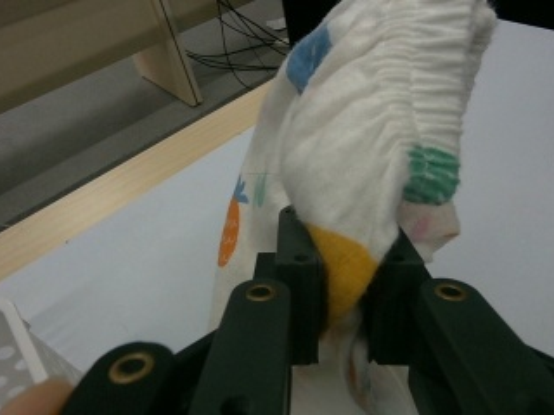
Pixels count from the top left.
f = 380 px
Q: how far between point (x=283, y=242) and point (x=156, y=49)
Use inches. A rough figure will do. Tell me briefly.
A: From point (x=283, y=242) to point (x=156, y=49) it is 81 in.
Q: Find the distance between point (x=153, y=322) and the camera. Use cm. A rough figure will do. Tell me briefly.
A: Relative to the camera, point (x=153, y=322) sits at a depth of 28 cm.
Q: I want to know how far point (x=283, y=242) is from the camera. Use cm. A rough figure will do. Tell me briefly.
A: Measured from the camera, point (x=283, y=242) is 8 cm away.
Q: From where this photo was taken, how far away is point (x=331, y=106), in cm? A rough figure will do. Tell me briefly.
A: Point (x=331, y=106) appears at a camera distance of 9 cm.
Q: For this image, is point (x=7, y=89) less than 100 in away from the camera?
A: yep
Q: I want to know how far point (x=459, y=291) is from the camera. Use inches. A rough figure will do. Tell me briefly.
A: The camera is separated from point (x=459, y=291) by 3 in.
